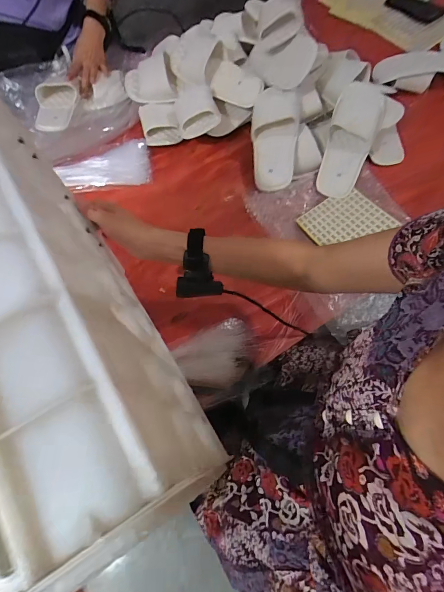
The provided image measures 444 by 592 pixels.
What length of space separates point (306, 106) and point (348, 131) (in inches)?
4.17

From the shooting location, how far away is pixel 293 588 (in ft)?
1.336

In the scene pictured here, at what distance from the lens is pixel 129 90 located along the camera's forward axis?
860 mm

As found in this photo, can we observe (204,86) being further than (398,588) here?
Yes

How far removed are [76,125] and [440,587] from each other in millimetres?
1045

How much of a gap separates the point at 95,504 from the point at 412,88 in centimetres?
102.6

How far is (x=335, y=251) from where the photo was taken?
0.432m

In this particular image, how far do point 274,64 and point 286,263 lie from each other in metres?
0.534

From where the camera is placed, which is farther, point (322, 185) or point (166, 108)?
point (166, 108)

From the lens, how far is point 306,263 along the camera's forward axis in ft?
1.457

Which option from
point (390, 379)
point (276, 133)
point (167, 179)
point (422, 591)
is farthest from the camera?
point (167, 179)

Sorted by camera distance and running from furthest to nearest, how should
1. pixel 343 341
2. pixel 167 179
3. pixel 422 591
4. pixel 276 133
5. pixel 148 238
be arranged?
pixel 167 179 > pixel 276 133 > pixel 343 341 > pixel 148 238 > pixel 422 591

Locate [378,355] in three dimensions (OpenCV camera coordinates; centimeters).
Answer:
(13.2, 5.0, 29.4)

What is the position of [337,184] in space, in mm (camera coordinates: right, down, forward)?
(248, -239, 744)

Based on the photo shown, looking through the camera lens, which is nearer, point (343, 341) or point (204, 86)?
point (343, 341)

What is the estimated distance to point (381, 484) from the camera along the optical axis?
0.754ft

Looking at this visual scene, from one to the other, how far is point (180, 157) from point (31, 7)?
57.1 centimetres

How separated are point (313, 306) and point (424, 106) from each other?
0.574 meters

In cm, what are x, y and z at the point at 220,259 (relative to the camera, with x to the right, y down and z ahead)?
(-0.2, -5.0, 47.0)

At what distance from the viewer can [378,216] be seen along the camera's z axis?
718 mm

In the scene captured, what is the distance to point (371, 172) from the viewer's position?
0.758m

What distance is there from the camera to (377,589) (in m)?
0.222

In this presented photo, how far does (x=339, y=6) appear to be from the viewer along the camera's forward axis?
1004 mm
